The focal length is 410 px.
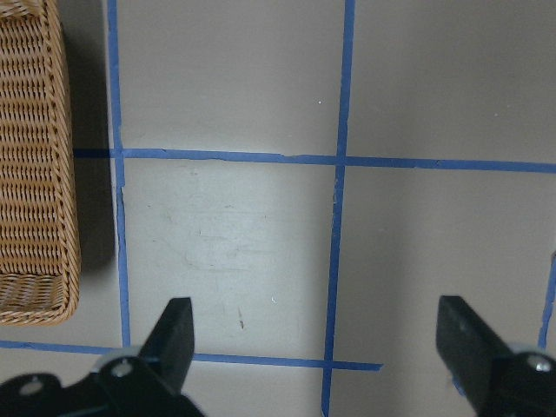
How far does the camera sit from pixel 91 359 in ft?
1.603

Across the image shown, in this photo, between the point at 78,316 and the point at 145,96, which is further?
the point at 78,316

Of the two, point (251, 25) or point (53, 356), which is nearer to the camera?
point (251, 25)

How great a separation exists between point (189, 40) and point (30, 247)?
0.279 meters

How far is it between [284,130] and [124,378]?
0.353 meters

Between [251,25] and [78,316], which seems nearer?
[251,25]

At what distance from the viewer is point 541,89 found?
0.404m

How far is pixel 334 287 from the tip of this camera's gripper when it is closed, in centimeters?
30.4

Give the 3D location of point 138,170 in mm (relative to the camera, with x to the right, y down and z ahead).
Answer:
(-159, -39, 440)

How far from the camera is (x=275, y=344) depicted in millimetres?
472

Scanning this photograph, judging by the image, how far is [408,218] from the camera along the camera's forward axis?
1.431ft

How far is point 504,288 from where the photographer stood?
44.6 centimetres

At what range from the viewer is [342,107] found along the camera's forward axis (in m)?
0.417

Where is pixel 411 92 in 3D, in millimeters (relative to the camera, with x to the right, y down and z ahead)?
(128, -116, 411)

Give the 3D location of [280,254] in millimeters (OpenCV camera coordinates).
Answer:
(-6, 52, 451)

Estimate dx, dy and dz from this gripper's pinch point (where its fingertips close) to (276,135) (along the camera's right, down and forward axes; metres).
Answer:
(-0.020, -0.113, 0.267)

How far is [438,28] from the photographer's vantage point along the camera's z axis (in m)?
0.397

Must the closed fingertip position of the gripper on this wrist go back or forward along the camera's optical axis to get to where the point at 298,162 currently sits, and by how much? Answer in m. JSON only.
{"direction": "forward", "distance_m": 0.271}

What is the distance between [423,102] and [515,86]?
3.58 inches

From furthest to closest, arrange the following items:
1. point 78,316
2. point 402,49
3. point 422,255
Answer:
point 78,316
point 422,255
point 402,49

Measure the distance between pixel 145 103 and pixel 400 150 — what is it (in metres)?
0.270

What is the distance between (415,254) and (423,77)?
18.5 cm

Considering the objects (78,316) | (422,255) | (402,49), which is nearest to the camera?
(402,49)

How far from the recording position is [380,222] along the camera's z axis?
17.27 inches

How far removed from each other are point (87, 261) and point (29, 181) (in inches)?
4.15

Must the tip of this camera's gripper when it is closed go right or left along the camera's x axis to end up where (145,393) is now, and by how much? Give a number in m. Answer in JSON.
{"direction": "left", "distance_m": 0.041}

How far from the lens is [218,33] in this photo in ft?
1.340
